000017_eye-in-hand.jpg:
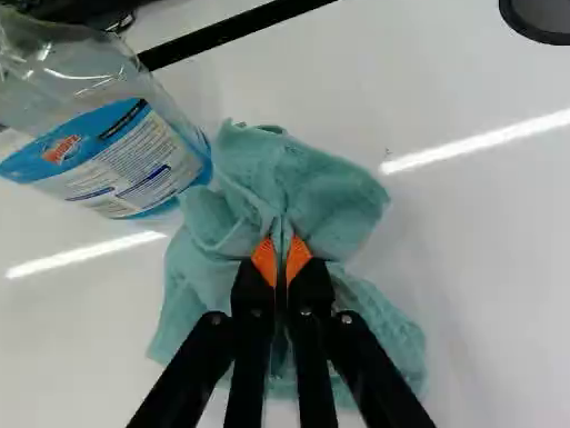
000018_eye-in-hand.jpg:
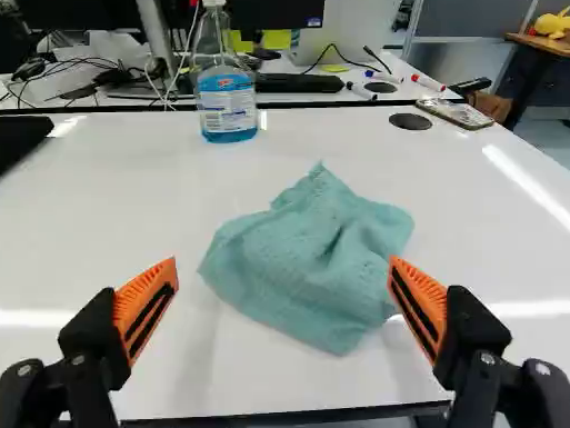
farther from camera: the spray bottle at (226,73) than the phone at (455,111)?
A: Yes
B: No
B
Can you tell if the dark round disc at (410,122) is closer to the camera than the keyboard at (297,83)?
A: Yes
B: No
A
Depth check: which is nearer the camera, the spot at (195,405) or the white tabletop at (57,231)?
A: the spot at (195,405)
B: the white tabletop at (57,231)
A
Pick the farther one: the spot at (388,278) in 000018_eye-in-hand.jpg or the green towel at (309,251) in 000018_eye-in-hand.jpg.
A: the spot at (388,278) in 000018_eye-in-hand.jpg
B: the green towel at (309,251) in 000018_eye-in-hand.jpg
B
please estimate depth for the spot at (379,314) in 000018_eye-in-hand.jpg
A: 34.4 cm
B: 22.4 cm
B
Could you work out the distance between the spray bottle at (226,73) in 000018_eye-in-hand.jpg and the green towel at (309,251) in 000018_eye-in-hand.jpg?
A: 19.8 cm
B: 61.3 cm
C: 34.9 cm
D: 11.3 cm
C
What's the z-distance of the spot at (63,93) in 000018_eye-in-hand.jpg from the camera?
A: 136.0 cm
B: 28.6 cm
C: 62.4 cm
C
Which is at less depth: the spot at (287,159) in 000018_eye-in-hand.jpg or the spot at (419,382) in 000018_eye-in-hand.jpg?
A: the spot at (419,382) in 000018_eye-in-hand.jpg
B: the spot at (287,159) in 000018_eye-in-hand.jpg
A
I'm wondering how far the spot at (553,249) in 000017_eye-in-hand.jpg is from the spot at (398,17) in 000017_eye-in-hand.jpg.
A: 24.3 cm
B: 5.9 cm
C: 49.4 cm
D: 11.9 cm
A
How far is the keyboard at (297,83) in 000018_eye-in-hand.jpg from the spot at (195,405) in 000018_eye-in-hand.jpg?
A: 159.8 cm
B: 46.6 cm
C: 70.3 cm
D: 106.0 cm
C
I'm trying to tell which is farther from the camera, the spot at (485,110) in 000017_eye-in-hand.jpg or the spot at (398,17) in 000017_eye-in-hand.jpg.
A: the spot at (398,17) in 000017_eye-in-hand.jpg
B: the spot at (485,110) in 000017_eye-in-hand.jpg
A
